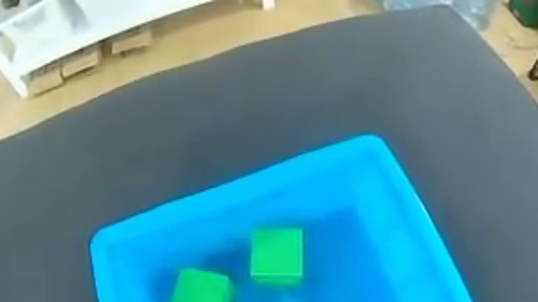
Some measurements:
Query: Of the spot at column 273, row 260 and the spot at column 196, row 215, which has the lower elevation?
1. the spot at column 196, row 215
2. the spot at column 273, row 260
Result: 2
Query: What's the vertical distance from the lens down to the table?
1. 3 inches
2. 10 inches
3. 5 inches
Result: 2
